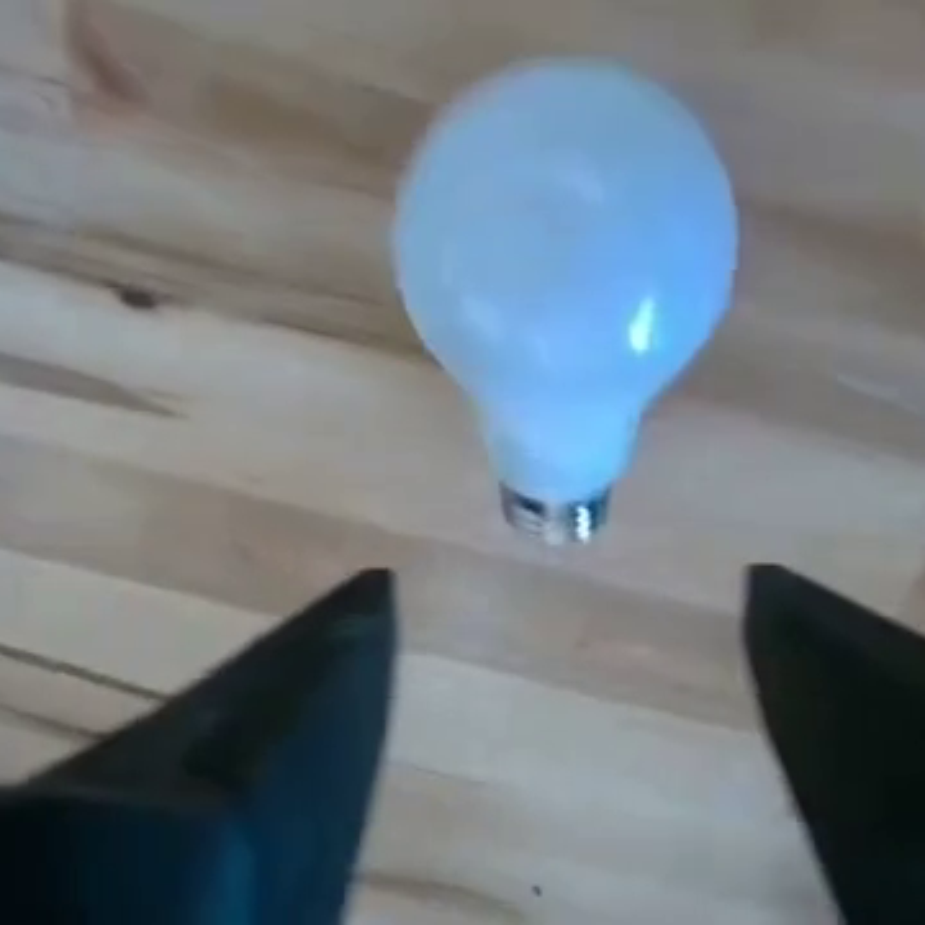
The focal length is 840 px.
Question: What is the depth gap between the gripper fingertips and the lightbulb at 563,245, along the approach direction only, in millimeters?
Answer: 39 millimeters

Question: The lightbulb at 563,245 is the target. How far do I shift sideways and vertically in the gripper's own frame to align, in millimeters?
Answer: left by 1 millimeter / up by 42 millimeters

